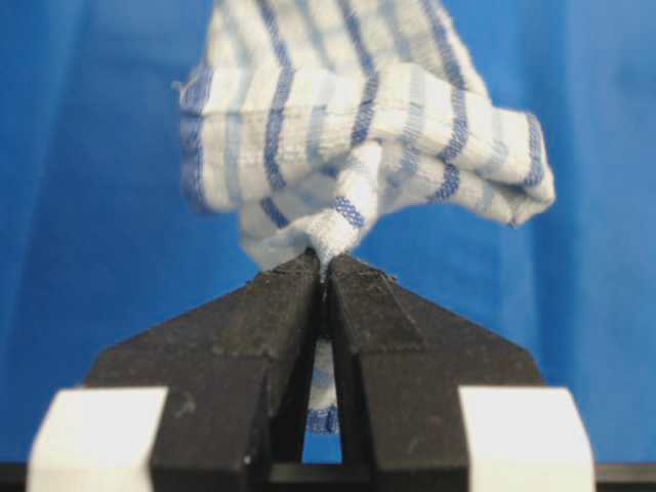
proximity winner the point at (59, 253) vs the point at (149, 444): The point at (149, 444)
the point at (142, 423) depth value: 7.2 centimeters
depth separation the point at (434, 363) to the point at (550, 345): 24.7 centimeters
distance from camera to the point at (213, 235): 35.4 centimeters
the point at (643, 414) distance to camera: 32.9 centimeters
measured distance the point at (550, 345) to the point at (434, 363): 27.1 centimeters
